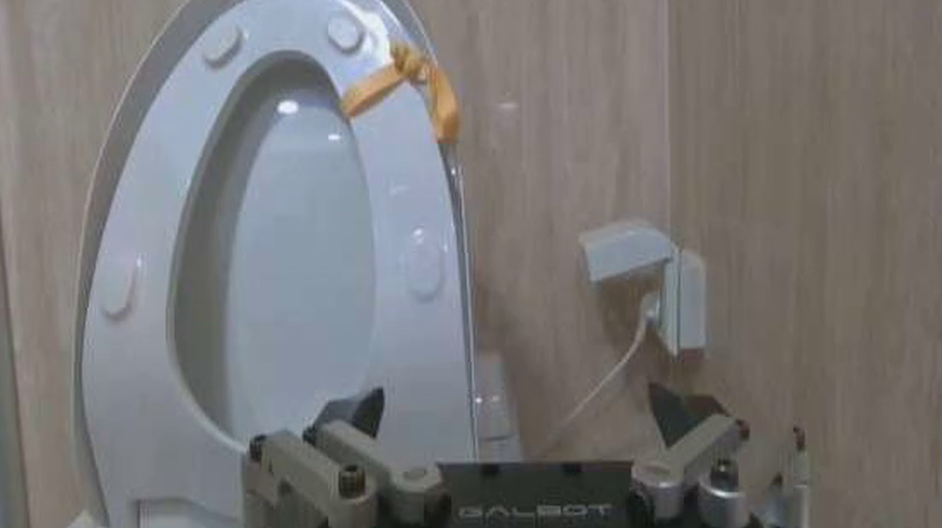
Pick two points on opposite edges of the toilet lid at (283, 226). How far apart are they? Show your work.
Real span ≈ 35.2 cm
Opposite edges: (83, 251), (458, 205)
Apparent span = √((458 − 83)² + (251 − 205)²) = 378 px
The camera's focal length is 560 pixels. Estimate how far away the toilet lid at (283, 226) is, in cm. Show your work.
Distance from the camera = focal length × real span / apparent span = 560 × 35.2 / 378 = 52.1 cm
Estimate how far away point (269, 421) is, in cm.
55.1
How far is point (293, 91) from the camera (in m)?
0.558
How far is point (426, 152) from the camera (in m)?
0.504
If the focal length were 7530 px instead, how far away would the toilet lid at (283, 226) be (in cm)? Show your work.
Distance from the camera = focal length × real span / apparent span = 7530 × 35.2 / 378 = 701.2 cm
